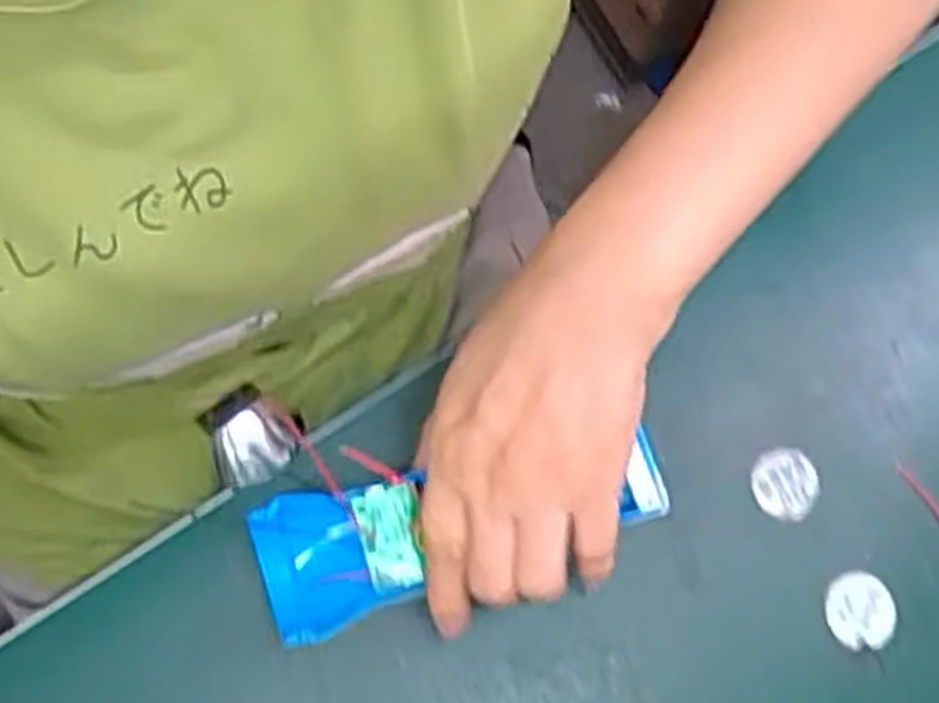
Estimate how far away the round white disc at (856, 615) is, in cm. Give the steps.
Edges: (858, 570), (858, 652)
Physical size ≈ 3.3 cm
Size in the image = 652 - 570 = 82 px
Focal length ≈ 1110 px
Distance = focal length * physical size / size in the image = 1110 * 3.3 / 82 = 44.7 cm
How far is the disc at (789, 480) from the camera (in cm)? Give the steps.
Edges: (785, 447), (785, 522)
Physical size ≈ 3.1 cm
Size in the image = 522 - 447 = 75 px
Distance = focal length * physical size / size in the image = 1110 * 3.1 / 75 = 45.9 cm
